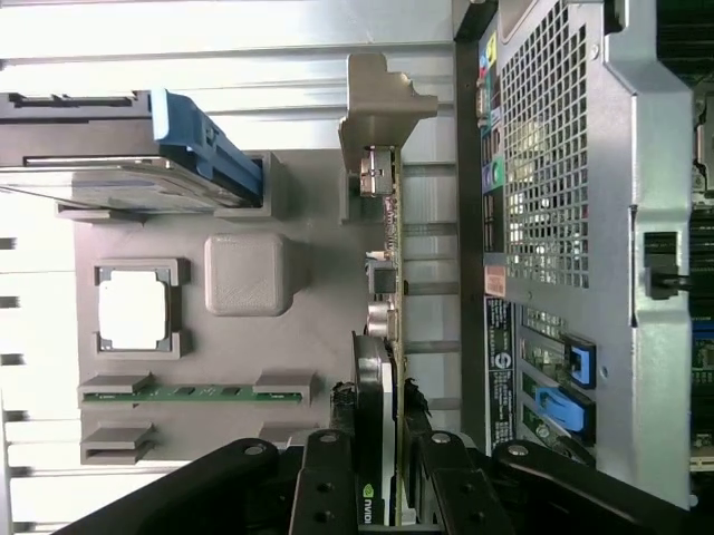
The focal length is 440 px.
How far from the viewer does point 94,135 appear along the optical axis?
0.139 meters

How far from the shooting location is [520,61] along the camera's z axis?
0.208 m

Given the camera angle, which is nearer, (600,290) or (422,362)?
(600,290)

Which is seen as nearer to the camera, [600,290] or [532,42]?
[600,290]

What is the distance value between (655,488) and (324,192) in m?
0.226

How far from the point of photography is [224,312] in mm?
152

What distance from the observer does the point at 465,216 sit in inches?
10.92

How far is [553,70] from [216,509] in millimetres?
188

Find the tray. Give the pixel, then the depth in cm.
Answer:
(325, 336), 29.3 cm

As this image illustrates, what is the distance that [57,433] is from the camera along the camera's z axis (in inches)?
11.92

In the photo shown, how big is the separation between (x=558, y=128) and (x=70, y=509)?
1.257 feet

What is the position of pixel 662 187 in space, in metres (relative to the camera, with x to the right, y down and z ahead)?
(0.088, -0.024, 0.125)

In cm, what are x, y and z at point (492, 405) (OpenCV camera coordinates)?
(8.8, 8.6, 28.3)

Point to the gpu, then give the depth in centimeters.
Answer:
(386, 336), 15.0 centimeters

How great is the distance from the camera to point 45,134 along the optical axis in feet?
0.458

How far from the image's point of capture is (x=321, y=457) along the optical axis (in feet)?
0.312

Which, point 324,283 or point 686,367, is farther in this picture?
point 324,283

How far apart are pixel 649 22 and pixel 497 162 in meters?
0.112

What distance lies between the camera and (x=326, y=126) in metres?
0.292
